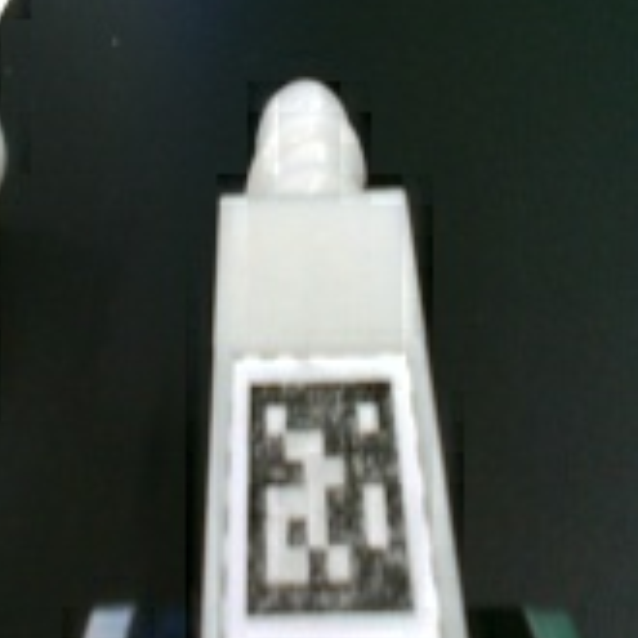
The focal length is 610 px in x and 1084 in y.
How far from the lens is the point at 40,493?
111 millimetres

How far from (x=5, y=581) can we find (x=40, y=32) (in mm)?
102

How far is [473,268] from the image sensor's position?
137 mm

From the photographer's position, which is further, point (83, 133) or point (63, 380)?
point (83, 133)

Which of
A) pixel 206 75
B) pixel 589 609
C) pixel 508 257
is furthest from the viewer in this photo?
pixel 206 75

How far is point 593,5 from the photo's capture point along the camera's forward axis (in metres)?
0.18

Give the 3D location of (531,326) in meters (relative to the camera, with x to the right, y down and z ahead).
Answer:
(0.044, 0.001, 0.130)

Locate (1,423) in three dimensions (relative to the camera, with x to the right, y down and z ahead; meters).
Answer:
(-0.062, 0.012, 0.117)

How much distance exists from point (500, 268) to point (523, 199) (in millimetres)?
16

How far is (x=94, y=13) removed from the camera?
17.6cm

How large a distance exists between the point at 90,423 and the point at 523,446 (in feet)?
0.27

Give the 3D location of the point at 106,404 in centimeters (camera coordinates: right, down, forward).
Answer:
(-4.2, 1.0, 11.9)

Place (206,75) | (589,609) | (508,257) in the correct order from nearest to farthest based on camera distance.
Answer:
(589,609) → (508,257) → (206,75)

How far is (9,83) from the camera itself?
16.1cm

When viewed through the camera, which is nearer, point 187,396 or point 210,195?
point 187,396

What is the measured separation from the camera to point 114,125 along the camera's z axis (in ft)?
0.51

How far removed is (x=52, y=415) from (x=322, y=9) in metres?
0.10

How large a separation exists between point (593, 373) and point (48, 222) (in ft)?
0.39

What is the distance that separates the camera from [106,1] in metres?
0.18

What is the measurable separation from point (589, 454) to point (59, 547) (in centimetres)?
9.8

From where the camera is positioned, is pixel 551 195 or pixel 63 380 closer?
pixel 63 380

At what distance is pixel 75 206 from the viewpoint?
0.467 feet

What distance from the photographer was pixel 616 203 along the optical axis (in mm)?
146
